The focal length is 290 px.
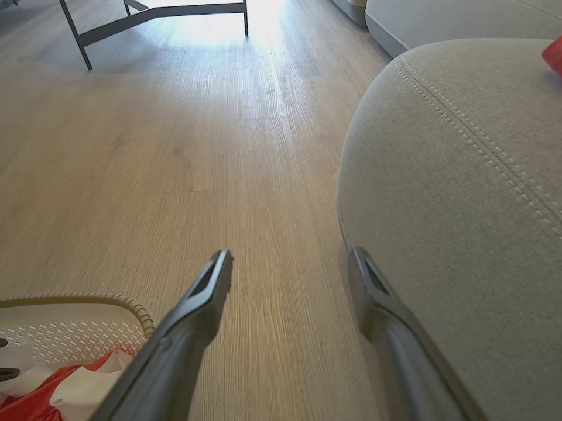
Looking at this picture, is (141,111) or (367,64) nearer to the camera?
(141,111)

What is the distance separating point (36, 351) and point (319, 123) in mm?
760

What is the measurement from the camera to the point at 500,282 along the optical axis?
0.541ft

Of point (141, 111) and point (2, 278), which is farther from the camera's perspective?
point (141, 111)

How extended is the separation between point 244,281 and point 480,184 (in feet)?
1.280

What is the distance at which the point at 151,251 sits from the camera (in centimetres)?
53.9

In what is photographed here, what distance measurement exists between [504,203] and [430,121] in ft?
0.303

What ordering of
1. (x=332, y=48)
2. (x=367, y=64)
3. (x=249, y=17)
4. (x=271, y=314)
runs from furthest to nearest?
(x=249, y=17) > (x=332, y=48) > (x=367, y=64) > (x=271, y=314)

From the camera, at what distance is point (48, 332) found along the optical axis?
12.06 inches

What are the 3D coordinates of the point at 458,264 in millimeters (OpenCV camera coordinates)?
(120, 37, 194)

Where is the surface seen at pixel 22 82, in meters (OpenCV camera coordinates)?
(-0.951, -0.473, 1.049)

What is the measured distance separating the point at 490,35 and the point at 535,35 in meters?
0.118

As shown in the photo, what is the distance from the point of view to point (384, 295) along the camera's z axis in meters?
0.084

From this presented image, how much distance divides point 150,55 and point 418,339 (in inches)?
56.57

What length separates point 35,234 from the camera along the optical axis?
0.568 metres

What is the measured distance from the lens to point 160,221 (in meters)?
0.587

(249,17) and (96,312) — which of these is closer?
(96,312)

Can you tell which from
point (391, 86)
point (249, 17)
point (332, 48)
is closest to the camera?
point (391, 86)

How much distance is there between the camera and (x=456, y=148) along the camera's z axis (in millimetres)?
203

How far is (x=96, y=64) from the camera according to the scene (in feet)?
3.773

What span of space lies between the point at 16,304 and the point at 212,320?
13.48 inches

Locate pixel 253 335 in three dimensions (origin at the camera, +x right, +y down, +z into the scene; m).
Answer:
(-0.040, 0.186, 0.432)

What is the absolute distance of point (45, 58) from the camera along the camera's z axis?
3.935ft
